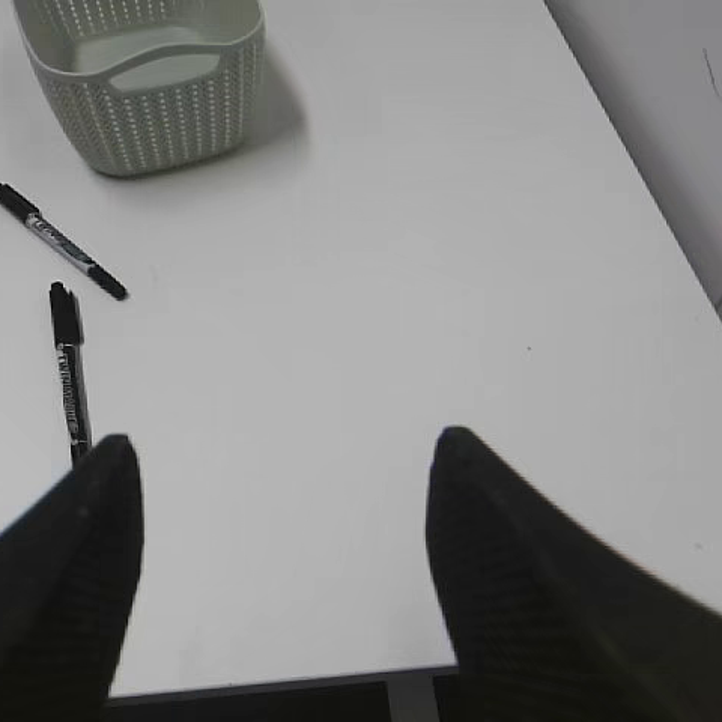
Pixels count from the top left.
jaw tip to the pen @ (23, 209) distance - 0.419 m
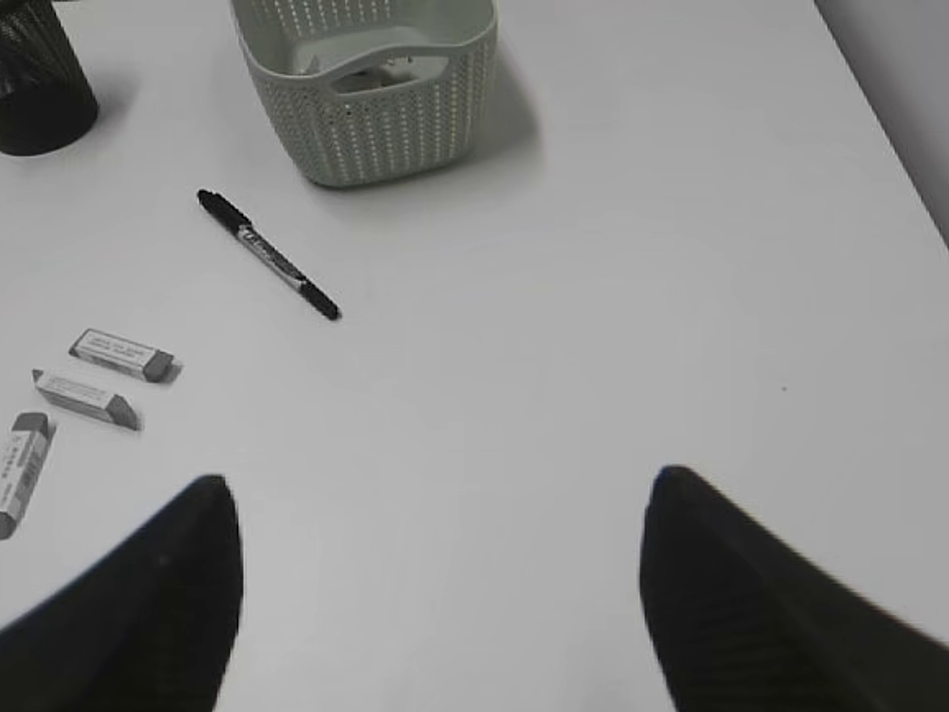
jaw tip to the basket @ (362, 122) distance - 0.404 m
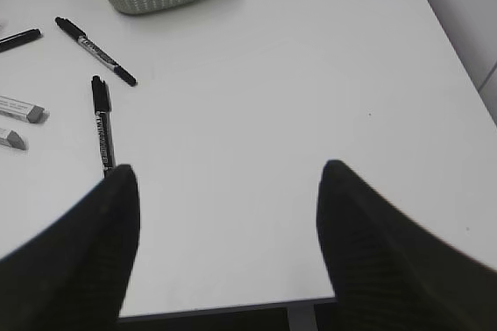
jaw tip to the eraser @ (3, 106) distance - 0.376 m
